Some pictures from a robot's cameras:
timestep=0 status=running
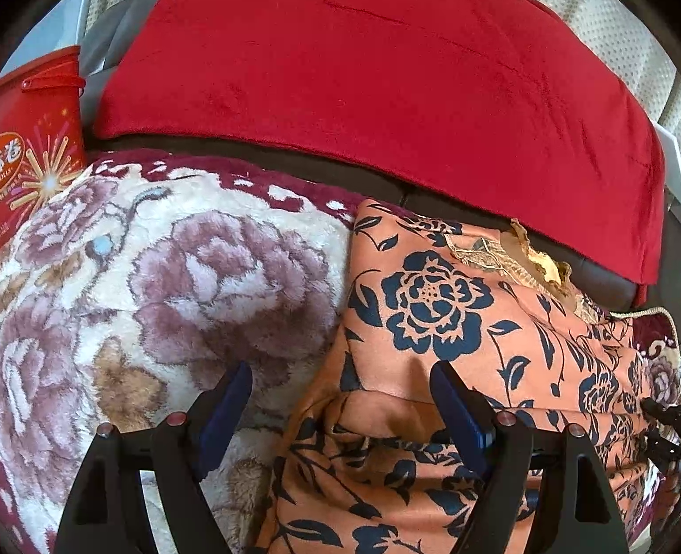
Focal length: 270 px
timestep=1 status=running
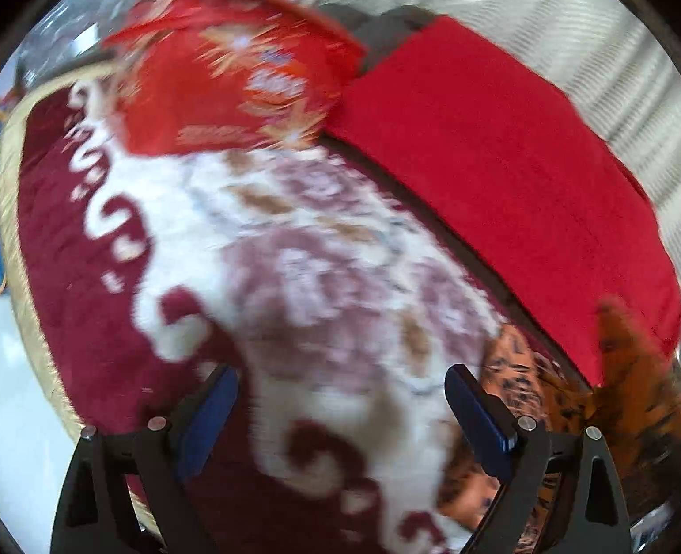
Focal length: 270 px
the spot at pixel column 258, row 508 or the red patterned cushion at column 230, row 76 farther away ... the red patterned cushion at column 230, row 76
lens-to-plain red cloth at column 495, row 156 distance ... 43.8 cm
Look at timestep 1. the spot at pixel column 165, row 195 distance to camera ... 19.4 cm
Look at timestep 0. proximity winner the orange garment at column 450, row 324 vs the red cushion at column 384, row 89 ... the orange garment
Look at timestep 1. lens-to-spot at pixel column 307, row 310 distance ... 19.6 cm
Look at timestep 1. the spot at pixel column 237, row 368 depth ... 14.6 cm
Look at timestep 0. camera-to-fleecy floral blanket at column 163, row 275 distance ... 15.1 cm
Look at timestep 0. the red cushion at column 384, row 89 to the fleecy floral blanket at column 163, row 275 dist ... 32.9 cm
